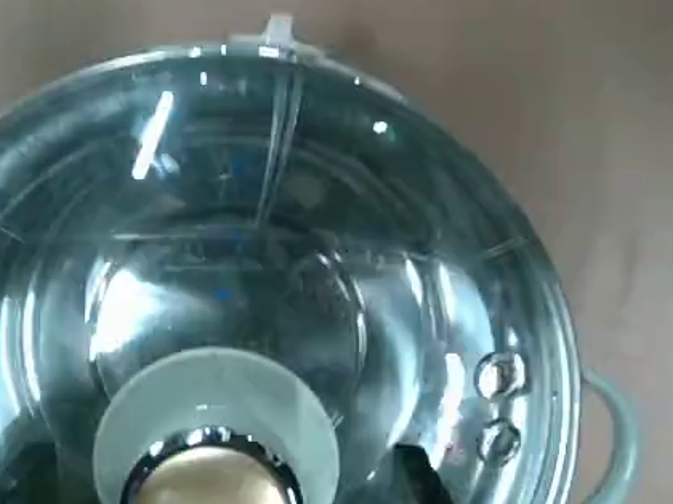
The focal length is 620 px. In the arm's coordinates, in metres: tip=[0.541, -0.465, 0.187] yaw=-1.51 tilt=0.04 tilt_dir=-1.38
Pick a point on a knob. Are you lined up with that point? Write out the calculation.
Knob: pixel (210, 498)
Spot straight below the gripper: (227, 459)
Gap right in the picture ≈ -0.004 m
Gap up in the picture ≈ 0.003 m
Picture right, in the arm's axes = (cos(yaw), sin(yaw)) = (cos(-1.51), sin(-1.51)) = (0.061, -0.998)
Picture up, in the arm's axes = (-sin(yaw), cos(yaw)) = (0.998, 0.061)
Move = gap right × picture right + gap up × picture up = -0.004 × (0.061, -0.998) + 0.003 × (0.998, 0.061) = (0.003, 0.004) m
New position = tip + move = (0.541, -0.465) + (0.003, 0.004) = (0.544, -0.461) m
Distance to move = √(0.003² + 0.004²) = 0.005 m
Lined up (within 0.02 m)? 0.005 < 0.02, so yes
